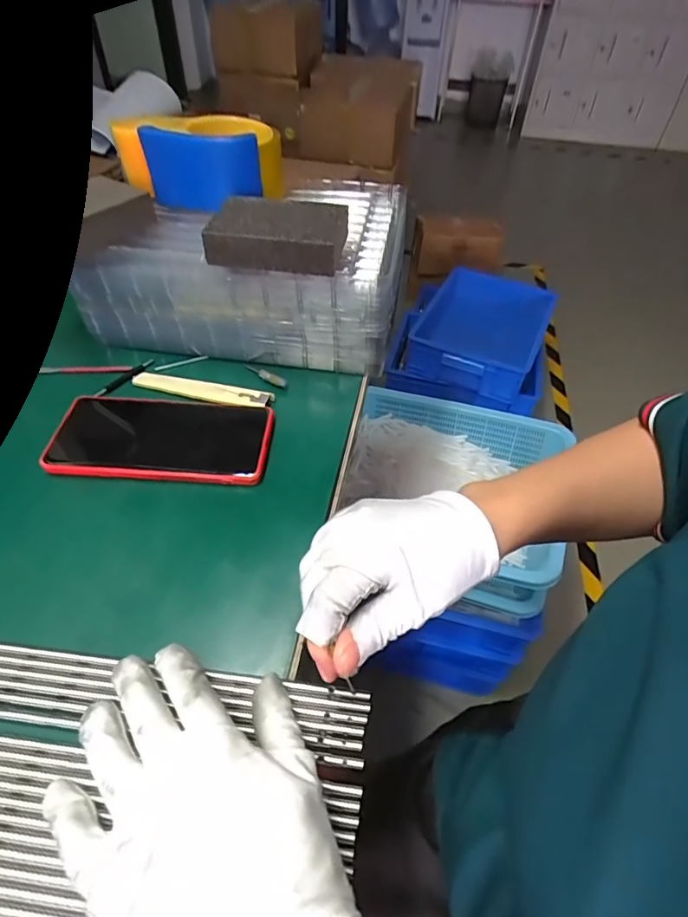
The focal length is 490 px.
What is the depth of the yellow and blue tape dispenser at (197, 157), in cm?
44.3
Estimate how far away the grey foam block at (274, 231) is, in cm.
38.5
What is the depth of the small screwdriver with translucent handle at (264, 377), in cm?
44.6
